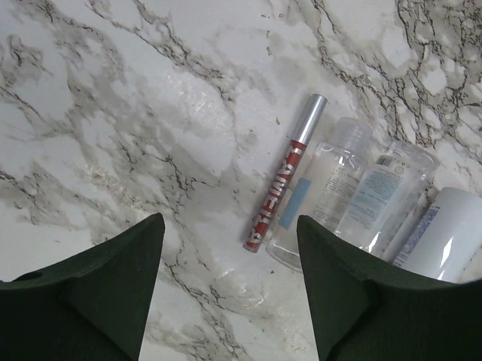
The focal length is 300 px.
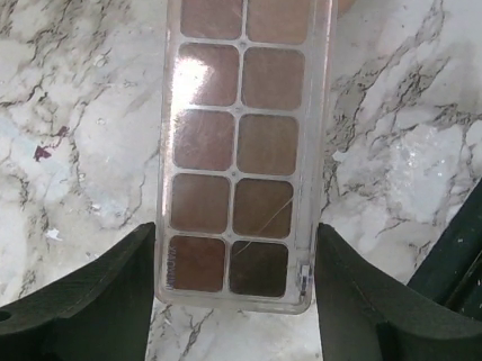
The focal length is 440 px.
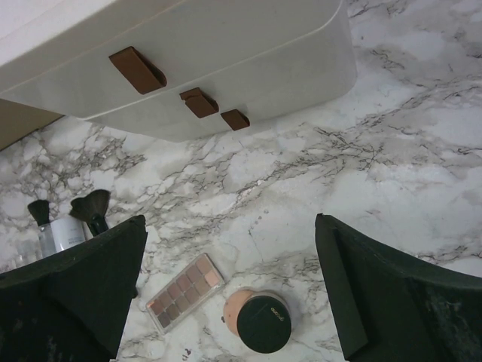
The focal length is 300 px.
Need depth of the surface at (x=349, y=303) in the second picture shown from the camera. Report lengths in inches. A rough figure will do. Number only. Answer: 4
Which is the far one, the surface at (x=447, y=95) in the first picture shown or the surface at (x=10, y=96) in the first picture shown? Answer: surface at (x=447, y=95) in the first picture shown
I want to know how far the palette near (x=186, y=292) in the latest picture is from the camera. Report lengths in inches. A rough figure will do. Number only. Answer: 16
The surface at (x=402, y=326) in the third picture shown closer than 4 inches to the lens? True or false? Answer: true
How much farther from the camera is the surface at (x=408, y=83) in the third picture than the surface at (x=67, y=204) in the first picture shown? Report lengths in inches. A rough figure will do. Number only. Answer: 3
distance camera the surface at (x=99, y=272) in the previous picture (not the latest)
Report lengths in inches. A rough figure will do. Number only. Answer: 4
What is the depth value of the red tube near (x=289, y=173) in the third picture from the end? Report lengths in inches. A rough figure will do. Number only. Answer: 9
